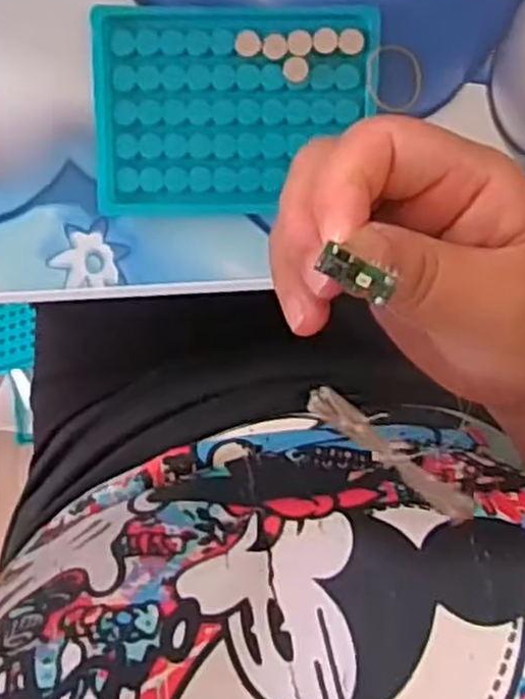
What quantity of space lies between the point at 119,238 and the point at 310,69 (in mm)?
122

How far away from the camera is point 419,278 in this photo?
0.721 feet

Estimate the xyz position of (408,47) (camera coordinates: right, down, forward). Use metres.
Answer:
(0.069, -0.143, 0.361)

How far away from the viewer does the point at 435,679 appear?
246mm

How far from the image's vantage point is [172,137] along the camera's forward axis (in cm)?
36.9

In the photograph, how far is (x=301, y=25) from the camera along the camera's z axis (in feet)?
1.164

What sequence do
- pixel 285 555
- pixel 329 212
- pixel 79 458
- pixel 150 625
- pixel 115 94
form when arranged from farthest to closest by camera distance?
pixel 79 458
pixel 115 94
pixel 285 555
pixel 150 625
pixel 329 212

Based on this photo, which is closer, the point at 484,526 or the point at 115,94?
the point at 484,526

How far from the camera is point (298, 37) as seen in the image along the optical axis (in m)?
0.351

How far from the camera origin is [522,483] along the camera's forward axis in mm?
287

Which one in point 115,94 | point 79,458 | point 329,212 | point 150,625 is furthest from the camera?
point 79,458

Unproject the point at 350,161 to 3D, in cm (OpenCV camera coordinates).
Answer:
(2.4, -5.2, 21.3)

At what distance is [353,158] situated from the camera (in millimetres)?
213

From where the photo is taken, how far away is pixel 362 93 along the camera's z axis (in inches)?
14.31

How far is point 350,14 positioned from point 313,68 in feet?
0.096

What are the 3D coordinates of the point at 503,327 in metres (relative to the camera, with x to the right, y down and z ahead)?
(0.068, -0.007, 0.223)

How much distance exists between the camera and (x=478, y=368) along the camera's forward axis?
0.785 feet

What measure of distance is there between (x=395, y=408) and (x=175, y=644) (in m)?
0.184

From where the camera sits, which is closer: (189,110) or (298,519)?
(298,519)

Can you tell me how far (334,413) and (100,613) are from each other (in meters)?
0.095

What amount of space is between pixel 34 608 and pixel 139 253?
0.183m

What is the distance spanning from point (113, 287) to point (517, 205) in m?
0.223

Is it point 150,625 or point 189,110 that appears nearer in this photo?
point 150,625
